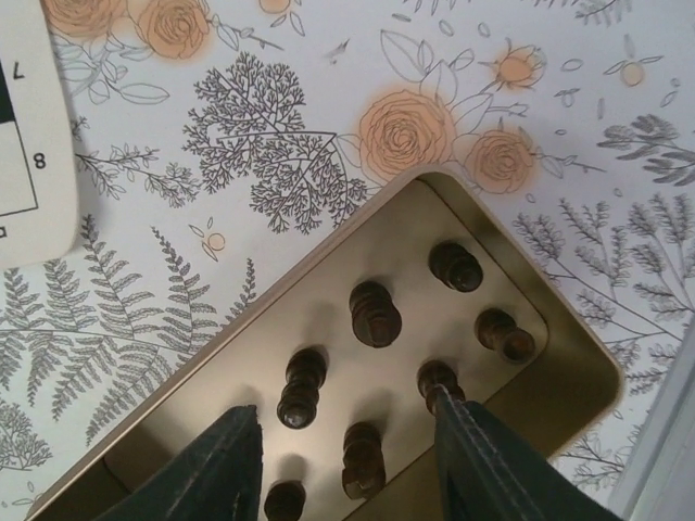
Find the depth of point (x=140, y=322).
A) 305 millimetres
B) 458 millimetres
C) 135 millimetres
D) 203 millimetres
D)
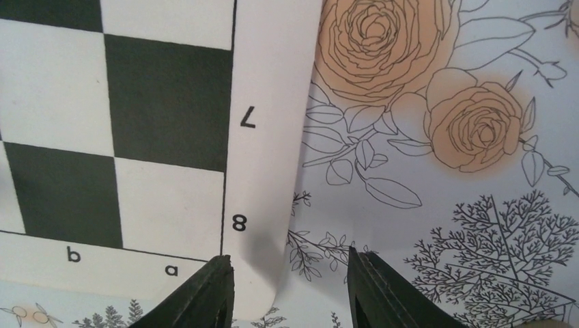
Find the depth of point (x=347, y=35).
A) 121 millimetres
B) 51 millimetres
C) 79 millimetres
C)
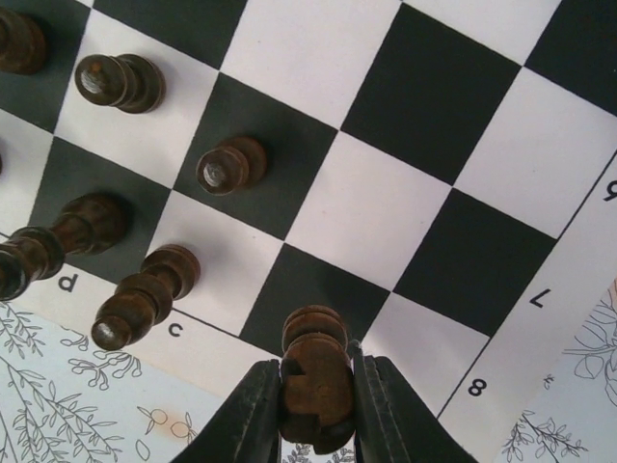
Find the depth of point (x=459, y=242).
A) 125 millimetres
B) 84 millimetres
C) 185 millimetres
A)
